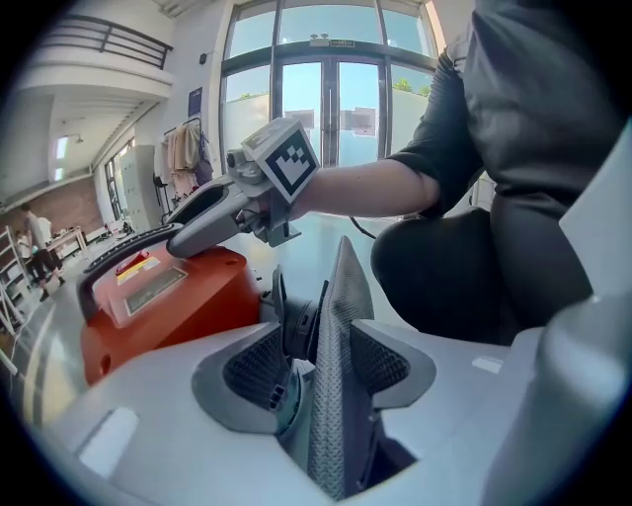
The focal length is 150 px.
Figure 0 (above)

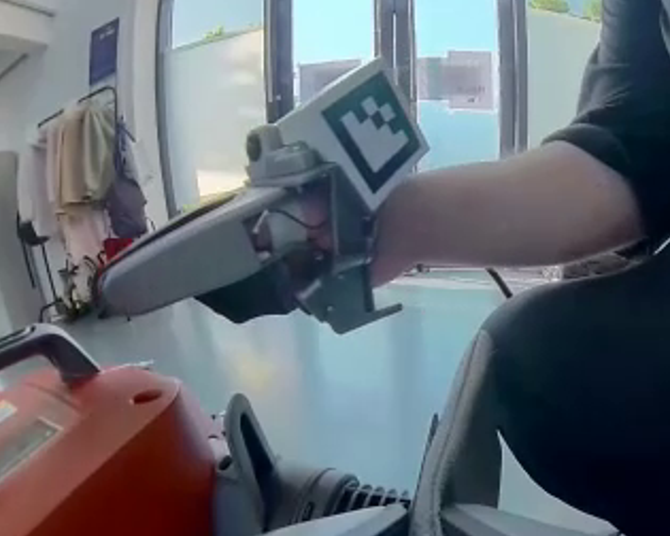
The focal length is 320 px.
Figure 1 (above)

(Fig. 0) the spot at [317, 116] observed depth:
1.6 m
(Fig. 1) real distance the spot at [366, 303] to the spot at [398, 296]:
1.5 m
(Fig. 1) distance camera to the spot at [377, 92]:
0.2 m
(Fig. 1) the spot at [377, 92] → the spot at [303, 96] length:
2.3 m
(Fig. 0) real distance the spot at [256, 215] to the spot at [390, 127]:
2.4 m
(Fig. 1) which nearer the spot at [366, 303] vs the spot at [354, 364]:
The spot at [366, 303]
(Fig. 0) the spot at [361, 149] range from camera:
1.8 m
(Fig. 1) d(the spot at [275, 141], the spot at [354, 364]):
0.9 m
